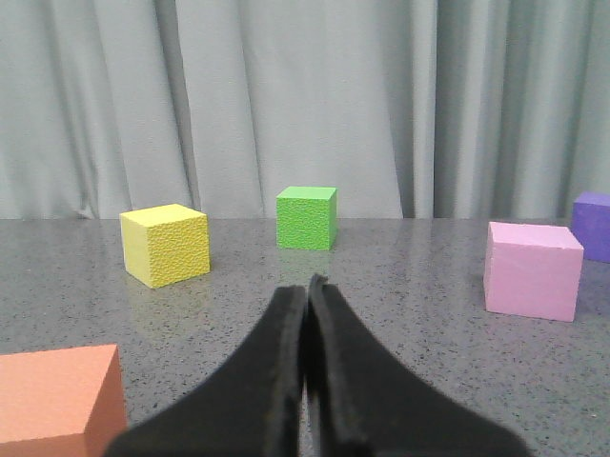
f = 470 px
<question>Planning a pinch grasp on the yellow textured cube at x=166, y=240: how wide is it? In centimeters, please. Leave out the unit.</question>
<answer>8.4</answer>
